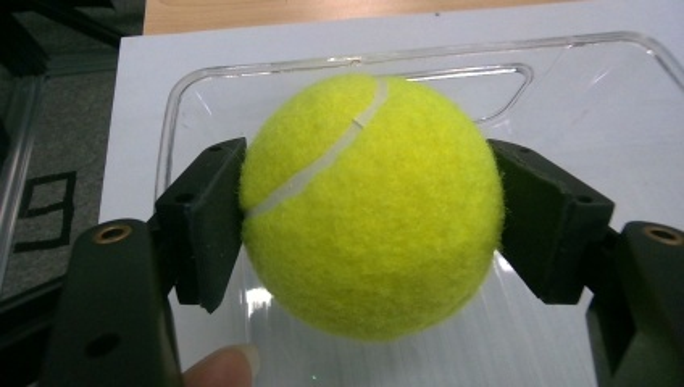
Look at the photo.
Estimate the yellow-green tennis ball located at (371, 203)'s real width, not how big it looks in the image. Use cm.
6.5cm
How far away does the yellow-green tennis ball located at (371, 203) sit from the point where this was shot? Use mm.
72mm
